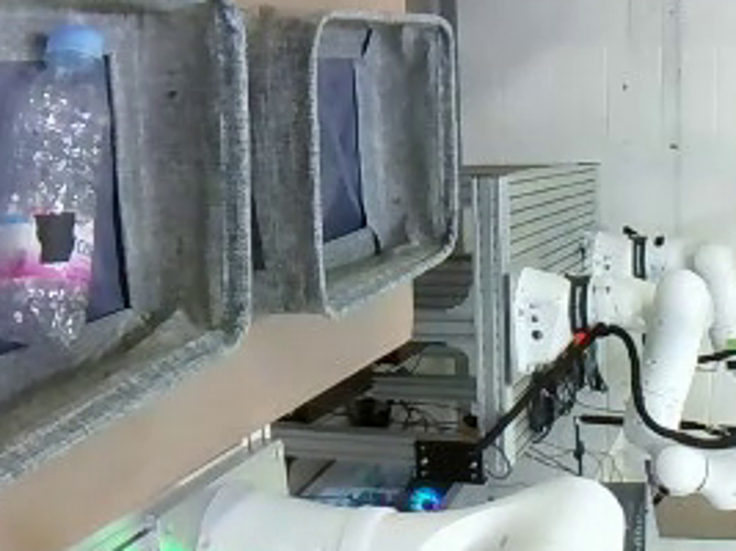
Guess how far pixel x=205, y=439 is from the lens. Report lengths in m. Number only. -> 0.71
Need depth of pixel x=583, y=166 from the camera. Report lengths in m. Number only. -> 2.67
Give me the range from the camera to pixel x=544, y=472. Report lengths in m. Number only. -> 2.29
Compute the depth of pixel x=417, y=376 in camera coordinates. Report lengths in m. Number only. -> 2.79
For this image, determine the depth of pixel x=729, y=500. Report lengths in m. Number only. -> 1.75
